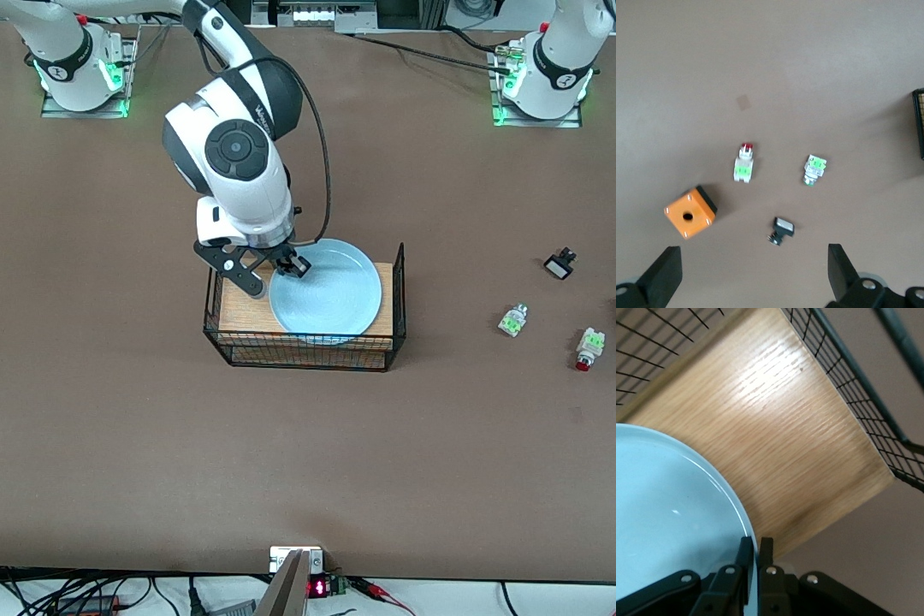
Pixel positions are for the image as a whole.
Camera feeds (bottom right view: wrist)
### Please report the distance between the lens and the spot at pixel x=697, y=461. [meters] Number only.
0.161

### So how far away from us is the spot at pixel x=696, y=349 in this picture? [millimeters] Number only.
159

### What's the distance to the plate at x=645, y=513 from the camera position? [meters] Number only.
0.174

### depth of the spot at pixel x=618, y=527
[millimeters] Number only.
178

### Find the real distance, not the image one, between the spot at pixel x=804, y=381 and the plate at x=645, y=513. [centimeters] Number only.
14.1

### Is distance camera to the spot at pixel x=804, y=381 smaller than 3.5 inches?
No.

